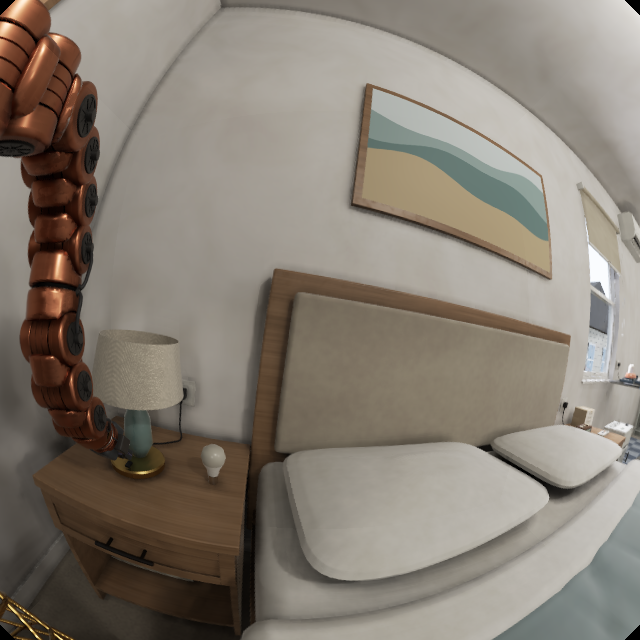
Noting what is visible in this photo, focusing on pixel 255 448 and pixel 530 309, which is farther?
pixel 530 309

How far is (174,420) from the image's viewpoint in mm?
747

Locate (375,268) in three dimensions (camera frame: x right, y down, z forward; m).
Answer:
(0.184, -0.171, 0.859)

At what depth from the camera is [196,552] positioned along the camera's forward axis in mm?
333

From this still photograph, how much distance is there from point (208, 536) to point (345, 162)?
1.121 metres

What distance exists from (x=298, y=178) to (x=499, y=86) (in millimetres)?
1714

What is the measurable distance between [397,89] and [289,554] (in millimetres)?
1643

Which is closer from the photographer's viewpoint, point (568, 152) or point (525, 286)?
point (525, 286)

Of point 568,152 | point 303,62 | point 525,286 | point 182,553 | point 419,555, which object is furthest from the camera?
point 568,152

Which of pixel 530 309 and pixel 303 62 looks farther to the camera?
pixel 530 309

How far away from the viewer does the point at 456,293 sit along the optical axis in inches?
36.23

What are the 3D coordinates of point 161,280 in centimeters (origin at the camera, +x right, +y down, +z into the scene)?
(-50.3, -12.5, 73.6)

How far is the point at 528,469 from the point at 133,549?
1.087 m

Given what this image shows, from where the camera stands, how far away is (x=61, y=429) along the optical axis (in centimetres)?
24.3

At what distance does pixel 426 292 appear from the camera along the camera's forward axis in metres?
0.895

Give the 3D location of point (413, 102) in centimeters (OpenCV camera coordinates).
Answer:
(42.1, -98.0, 86.6)

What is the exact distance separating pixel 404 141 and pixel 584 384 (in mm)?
1945

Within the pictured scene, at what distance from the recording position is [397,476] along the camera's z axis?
18.47 inches

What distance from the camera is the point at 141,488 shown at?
1.354ft

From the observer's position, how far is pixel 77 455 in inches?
16.04

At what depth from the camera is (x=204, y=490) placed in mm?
487

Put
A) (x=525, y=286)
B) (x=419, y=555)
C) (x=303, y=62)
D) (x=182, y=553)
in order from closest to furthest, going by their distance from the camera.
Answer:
(x=419, y=555), (x=182, y=553), (x=303, y=62), (x=525, y=286)

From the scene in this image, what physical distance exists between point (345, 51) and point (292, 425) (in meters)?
1.642
